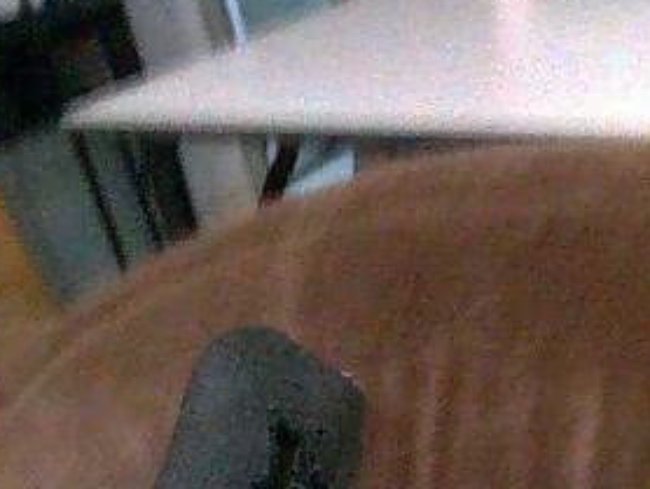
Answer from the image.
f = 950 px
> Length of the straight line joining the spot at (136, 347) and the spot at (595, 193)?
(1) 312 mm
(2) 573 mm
1
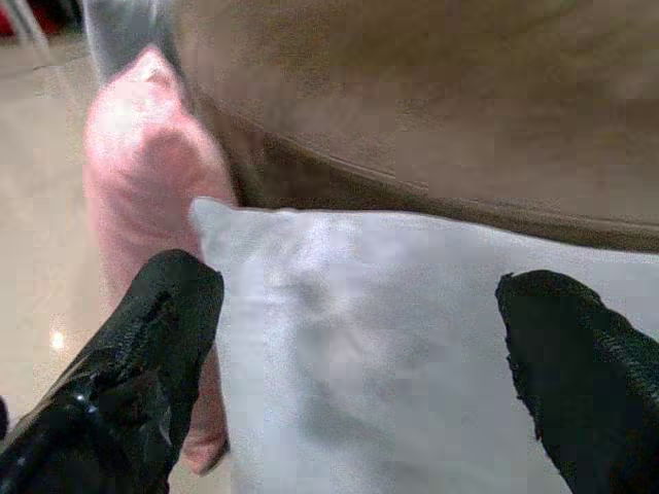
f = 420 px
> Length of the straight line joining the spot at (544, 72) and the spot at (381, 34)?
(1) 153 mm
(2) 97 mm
2
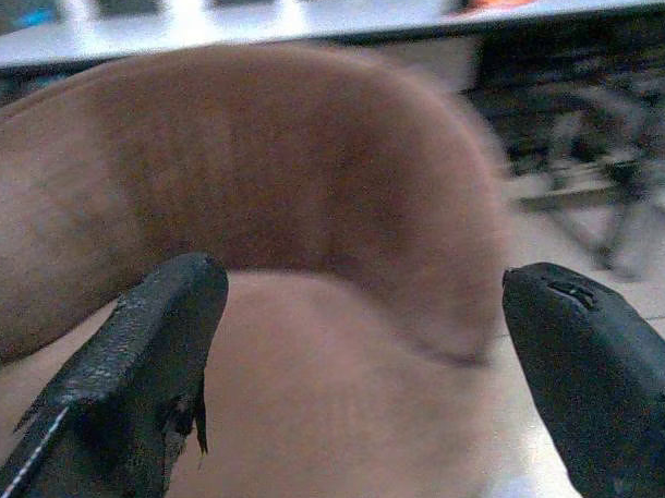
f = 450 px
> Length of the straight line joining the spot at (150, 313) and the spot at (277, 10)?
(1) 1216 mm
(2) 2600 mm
1
